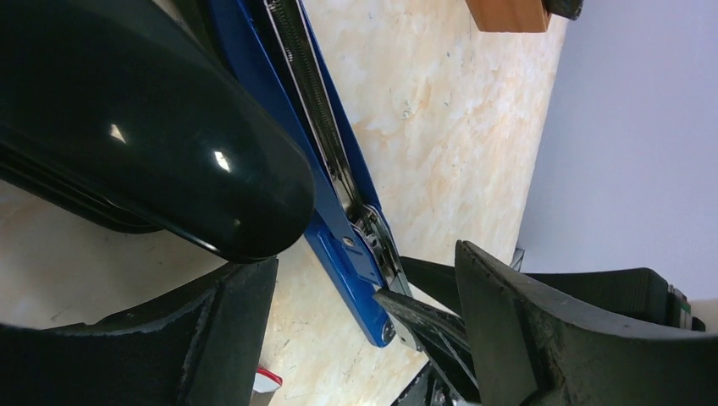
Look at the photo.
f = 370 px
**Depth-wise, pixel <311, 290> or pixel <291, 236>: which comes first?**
pixel <291, 236>

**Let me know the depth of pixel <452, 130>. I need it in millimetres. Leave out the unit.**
289

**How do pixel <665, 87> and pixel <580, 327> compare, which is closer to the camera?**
pixel <580, 327>

